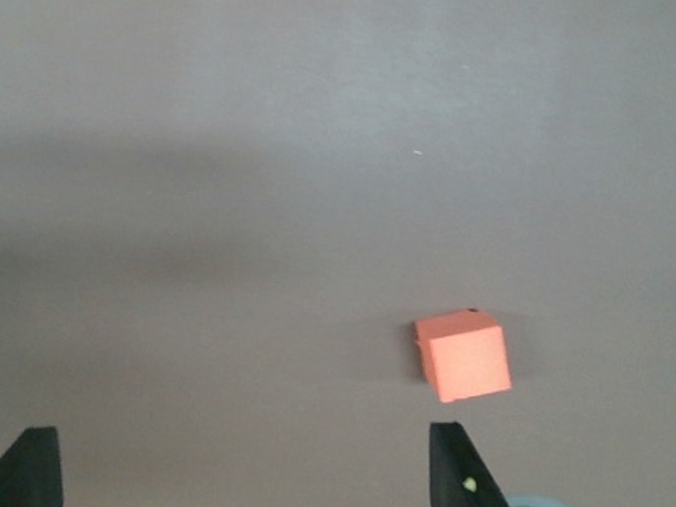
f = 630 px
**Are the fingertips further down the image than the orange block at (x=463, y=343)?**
yes

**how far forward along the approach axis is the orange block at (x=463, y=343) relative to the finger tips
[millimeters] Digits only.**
365

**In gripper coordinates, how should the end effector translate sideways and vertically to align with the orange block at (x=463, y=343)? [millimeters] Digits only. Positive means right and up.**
[165, -103]

